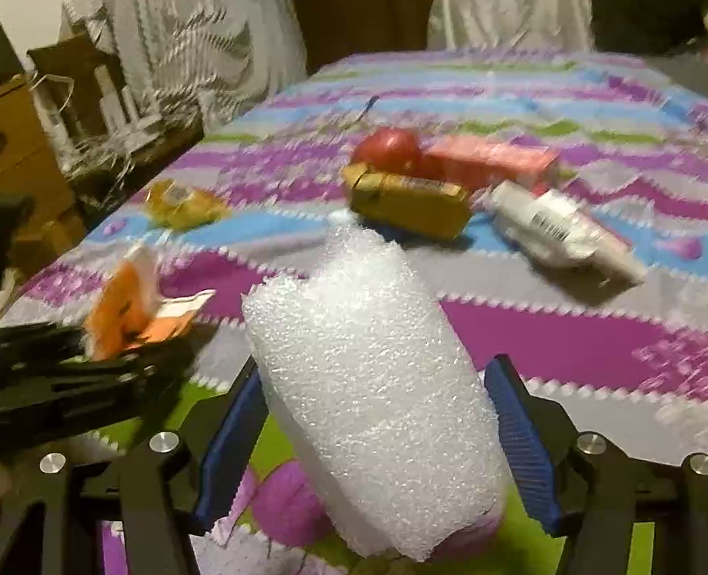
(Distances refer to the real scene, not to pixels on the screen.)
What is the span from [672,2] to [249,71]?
5.913ft

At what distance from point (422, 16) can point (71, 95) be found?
1660mm

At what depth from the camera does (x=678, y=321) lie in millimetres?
186

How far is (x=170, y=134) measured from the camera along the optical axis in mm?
1258

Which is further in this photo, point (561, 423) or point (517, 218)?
point (517, 218)

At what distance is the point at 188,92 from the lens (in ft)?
4.179

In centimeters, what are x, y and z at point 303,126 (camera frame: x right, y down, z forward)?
(-8.4, -25.6, 62.1)

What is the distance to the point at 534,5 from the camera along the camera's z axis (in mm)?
1159

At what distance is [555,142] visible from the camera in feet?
1.388

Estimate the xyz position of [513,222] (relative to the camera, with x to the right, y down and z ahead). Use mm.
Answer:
(111, -44, 270)

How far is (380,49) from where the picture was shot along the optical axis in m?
2.357

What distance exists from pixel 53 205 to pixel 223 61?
883mm

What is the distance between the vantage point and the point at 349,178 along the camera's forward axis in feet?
0.976

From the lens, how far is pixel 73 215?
0.952 m

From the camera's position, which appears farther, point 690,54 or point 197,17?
point 197,17

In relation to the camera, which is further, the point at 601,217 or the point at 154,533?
the point at 601,217

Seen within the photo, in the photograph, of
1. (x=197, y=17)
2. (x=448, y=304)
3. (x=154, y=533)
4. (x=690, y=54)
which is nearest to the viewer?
(x=154, y=533)

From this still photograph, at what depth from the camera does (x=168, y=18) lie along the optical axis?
118.0 cm

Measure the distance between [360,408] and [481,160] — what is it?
320 millimetres

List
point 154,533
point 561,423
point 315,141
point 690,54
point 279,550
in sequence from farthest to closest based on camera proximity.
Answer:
point 690,54 > point 315,141 > point 279,550 > point 561,423 > point 154,533

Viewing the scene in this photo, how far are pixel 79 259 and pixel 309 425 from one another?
0.425 m

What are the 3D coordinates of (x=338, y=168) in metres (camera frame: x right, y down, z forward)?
(-0.018, -0.134, 0.450)

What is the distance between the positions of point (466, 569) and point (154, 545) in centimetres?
11.5
